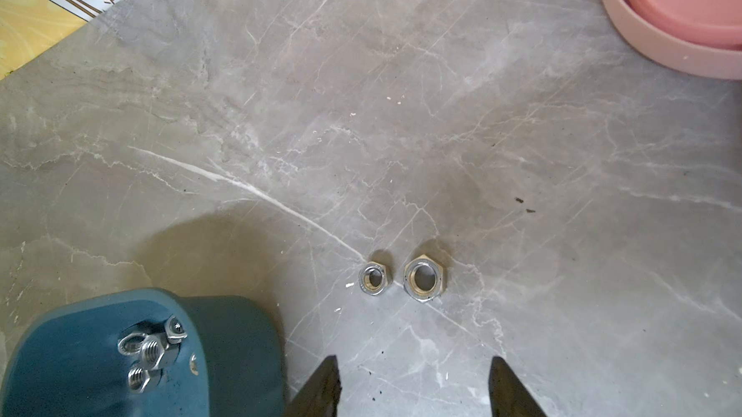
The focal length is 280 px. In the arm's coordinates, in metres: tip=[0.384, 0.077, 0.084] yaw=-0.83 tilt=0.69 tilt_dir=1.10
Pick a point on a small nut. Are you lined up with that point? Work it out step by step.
Small nut: at (143, 379)
Going straight down, the gripper lands at: (444, 324)
Offset right in the picture ≈ -0.233 m
Offset up in the picture ≈ -0.049 m
Picture right, in the arm's axes = (cos(yaw), sin(yaw)) = (cos(-0.83), sin(-0.83)) = (0.675, -0.738)
Picture up, in the arm's axes = (-sin(yaw), cos(yaw)) = (0.738, 0.675)
Move = offset right × picture right + offset up × picture up = -0.233 × (0.675, -0.738) + (-0.049) × (0.738, 0.675) = (-0.193, 0.139) m
New position = tip + move = (0.384, 0.077) + (-0.193, 0.139) = (0.191, 0.216) m
Length of the move = √((-0.193)² + 0.139²) = 0.238 m
Lined up (within 0.02 m)? 0.238 ≥ 0.02, so no
